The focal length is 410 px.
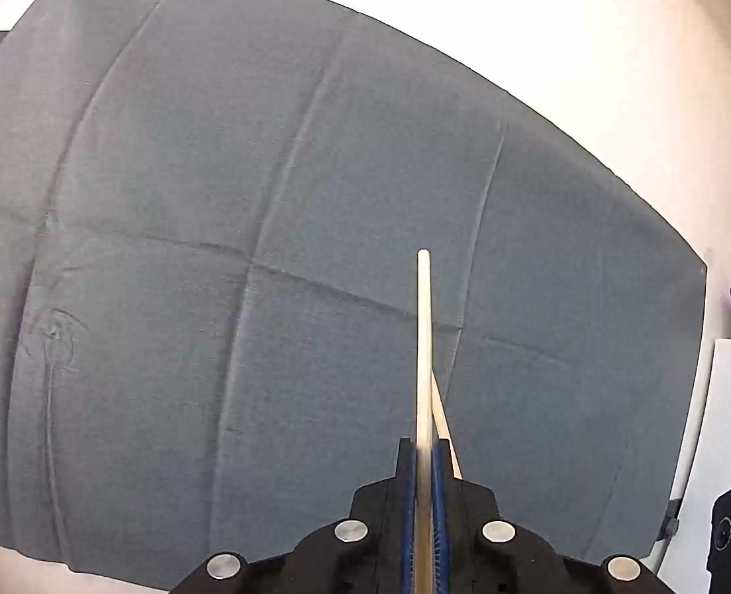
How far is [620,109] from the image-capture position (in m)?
0.528

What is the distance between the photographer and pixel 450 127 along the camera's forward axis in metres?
0.403

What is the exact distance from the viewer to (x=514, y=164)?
1.415 ft

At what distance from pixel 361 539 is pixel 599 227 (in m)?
0.540

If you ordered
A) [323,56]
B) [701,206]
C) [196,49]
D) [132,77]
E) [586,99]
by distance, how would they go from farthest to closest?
1. [701,206]
2. [586,99]
3. [323,56]
4. [196,49]
5. [132,77]

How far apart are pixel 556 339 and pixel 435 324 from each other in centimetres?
16.9

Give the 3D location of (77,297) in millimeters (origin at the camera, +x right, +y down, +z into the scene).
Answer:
(-235, -8, 272)

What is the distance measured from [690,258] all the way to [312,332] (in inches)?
27.94

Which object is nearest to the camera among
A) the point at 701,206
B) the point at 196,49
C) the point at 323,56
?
the point at 196,49

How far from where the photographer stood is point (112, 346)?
0.919 feet

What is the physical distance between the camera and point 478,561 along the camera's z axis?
6.5 centimetres

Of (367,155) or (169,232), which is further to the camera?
(367,155)

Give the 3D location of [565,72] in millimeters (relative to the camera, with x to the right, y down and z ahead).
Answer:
(275, -343, 483)

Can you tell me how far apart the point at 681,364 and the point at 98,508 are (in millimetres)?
864

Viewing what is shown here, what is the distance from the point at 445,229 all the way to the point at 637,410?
42.6cm

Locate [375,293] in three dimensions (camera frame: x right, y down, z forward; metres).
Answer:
(0.009, -0.003, 0.362)

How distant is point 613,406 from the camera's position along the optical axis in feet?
1.571

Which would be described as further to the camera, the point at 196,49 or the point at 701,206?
the point at 701,206

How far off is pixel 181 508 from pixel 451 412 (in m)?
0.270

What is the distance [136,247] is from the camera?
0.292 m

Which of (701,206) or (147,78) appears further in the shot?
(701,206)

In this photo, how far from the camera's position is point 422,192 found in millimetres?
387

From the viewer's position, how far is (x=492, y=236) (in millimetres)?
414
